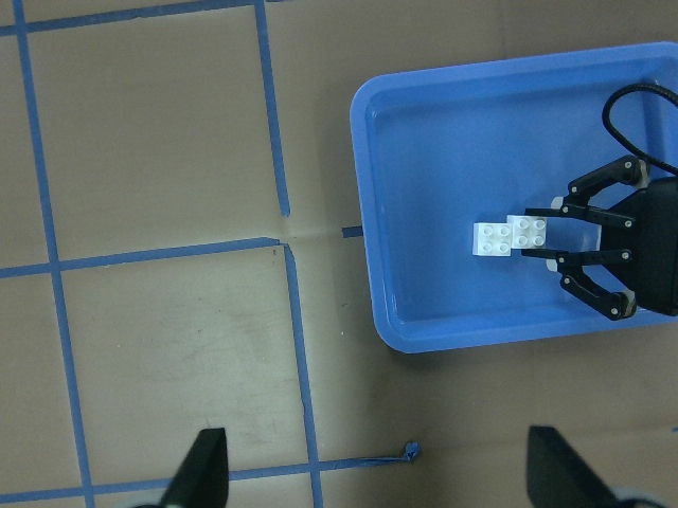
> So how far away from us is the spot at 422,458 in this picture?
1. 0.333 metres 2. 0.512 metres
2.
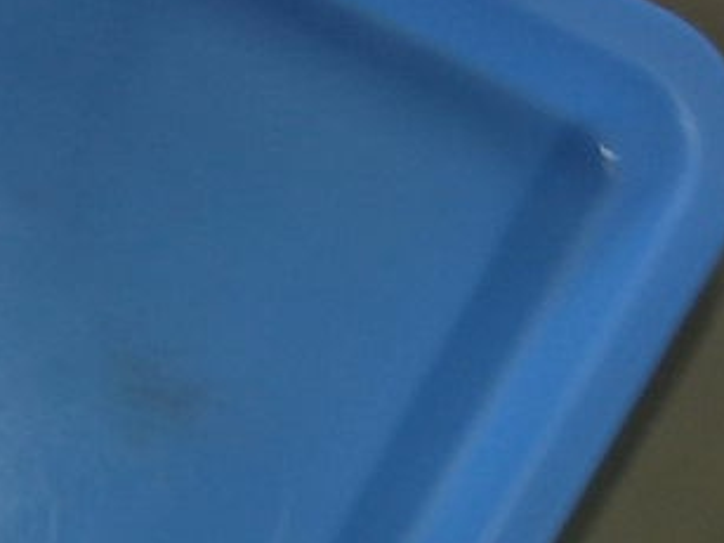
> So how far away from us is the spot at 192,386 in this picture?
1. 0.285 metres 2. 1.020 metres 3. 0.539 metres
1.
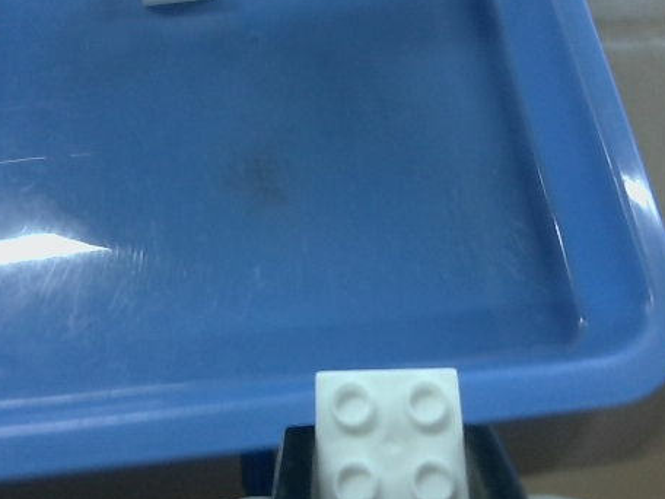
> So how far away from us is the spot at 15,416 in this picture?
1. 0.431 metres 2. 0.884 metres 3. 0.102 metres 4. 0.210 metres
4.
